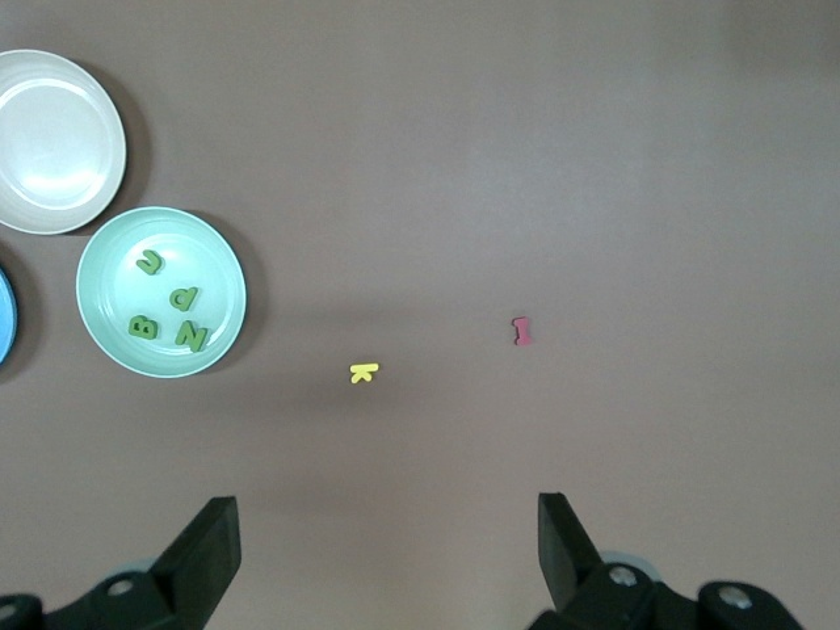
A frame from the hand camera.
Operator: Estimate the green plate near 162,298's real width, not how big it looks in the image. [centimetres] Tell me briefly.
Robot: The true width of the green plate near 162,298 is 19.7 cm.
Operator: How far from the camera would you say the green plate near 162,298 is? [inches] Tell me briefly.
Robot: Relative to the camera, the green plate near 162,298 sits at a depth of 23.7 in.
